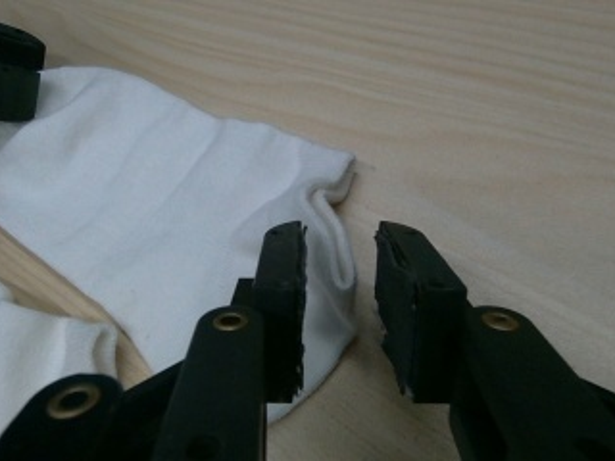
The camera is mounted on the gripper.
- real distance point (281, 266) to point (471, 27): 13.9 centimeters
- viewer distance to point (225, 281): 10.7 centimeters
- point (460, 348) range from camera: 6.8 centimeters
